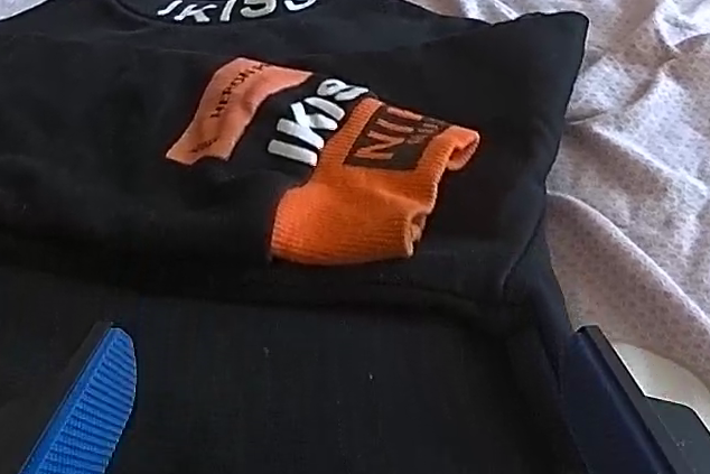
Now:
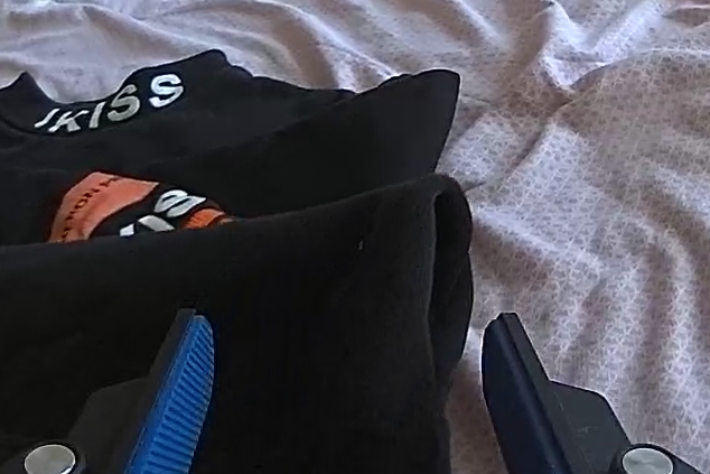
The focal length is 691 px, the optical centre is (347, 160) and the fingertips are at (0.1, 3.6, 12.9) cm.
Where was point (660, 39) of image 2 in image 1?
out of view
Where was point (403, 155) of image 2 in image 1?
[555, 76]
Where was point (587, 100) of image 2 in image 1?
[691, 58]
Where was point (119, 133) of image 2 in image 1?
[253, 29]
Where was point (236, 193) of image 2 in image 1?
[396, 90]
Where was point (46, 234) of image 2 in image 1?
[196, 106]
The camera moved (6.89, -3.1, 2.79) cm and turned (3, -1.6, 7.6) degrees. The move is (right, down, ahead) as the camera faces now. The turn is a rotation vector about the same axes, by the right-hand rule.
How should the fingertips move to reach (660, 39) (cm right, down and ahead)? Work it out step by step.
In image 1: out of view, so can't triangulate
Depth by eye ≈ 31.4 cm
Right of the camera ≈ 15.5 cm
Down from the camera ≈ -6.0 cm
From the fingertips = (right, down, depth) - fingertips = (15.5, -6.0, 31.4) - (0.1, 3.6, 12.9) = (15.4, -9.6, 18.5) cm
Between the fingers? no
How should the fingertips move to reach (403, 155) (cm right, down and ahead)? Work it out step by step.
In image 1: (555, 76)
Lens distortion: small
Without the rotation = (555, 76) rotated by (-3, 1.6, -7.6) degrees = (564, 84)
Disparity in x = 564 - 403 = 161 px
Pixels from centre = 564 - 347 = 217 px
Depth = (focal length * move right - pixels from centre * move ahead) / disparity = (691 * 6.89 - 217 * 2.79) / 161 = (4760.99 - 605.43) / 161 = 4155.56 / 161 = 25.8 cm
Right of the camera = (x - centre x) * depth / focal length = (403 - 347) * 25.8 / 691 = 2.1 cm
Down from the camera = (y - centre y) * depth / focal length = (155 - 160) * 25.8 / 691 = -0.2 cm
From the fingertips = (right, down, depth) - fingertips = (2.1, -0.2, 25.8) - (0.1, 3.6, 12.9) = (2.0, -3.8, 12.9) cm
Between the fingers? no
